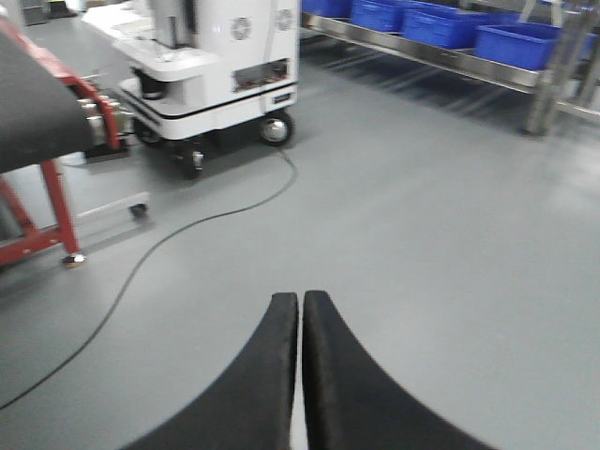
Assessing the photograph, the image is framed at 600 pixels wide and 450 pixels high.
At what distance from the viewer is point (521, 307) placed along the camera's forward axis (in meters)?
1.484

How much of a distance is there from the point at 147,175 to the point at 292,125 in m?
0.741

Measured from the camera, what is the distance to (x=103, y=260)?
1.641 m

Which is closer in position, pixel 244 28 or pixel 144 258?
pixel 144 258

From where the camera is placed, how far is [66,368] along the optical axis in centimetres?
126.9

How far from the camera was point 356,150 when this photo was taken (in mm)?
2378

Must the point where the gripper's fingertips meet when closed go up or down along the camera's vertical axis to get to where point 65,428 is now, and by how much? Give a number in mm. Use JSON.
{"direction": "down", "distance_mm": 496}

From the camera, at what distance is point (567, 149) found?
7.964ft

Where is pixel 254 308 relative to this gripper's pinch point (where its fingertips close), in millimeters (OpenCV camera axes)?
(-141, 280, 1338)

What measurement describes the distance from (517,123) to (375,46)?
3.216 ft

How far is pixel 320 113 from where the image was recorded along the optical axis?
2.774m

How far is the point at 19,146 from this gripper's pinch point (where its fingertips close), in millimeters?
803

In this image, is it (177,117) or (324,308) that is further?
(177,117)

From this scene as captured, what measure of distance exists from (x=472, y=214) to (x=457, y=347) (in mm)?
730

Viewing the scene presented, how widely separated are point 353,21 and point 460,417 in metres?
2.606

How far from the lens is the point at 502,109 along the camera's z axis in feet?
9.367

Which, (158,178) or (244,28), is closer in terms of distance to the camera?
(244,28)

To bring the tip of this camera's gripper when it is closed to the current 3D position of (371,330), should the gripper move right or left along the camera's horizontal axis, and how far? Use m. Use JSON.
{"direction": "right", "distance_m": 0.217}

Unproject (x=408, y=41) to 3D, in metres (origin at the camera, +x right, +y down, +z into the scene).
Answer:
(0.645, -1.002, 2.762)

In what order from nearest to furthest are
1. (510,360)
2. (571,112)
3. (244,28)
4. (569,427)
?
(569,427)
(510,360)
(244,28)
(571,112)

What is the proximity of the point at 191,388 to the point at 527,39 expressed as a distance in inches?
86.18

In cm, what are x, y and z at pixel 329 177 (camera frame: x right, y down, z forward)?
(14.0, -15.3, 214.9)

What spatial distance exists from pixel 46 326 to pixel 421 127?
6.753ft

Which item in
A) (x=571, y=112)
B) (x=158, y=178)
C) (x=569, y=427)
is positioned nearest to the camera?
(x=569, y=427)

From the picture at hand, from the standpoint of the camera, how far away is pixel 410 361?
130.6cm

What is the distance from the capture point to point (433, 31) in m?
2.652

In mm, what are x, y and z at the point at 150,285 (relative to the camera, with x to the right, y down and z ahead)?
(-492, 248, 1538)
